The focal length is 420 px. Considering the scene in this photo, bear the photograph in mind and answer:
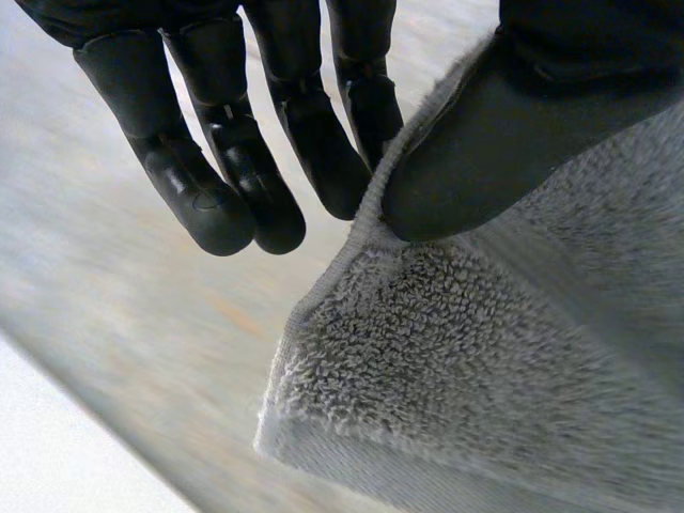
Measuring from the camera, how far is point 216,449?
1.764ft

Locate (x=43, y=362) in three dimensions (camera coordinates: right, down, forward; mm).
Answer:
(-422, 145, 586)

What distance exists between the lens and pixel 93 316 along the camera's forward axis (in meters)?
0.594

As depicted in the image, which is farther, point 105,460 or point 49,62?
point 49,62

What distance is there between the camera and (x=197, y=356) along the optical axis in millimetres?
565

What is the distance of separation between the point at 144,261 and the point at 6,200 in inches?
10.40

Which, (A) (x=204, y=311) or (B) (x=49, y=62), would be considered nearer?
(A) (x=204, y=311)

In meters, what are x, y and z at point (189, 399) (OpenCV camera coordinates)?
(-0.204, 0.185, 0.554)

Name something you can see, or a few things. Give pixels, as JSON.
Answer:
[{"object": "towel", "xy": [449, 364]}]

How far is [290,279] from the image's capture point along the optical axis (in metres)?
0.572

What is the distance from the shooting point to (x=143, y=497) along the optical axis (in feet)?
1.737

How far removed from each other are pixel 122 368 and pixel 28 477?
0.582ft

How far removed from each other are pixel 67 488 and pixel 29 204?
0.420 metres

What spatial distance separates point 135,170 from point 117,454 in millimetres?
406

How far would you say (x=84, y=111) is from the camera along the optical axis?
2.207 ft

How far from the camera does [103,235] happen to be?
2.039 ft

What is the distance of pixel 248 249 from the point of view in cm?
58.8
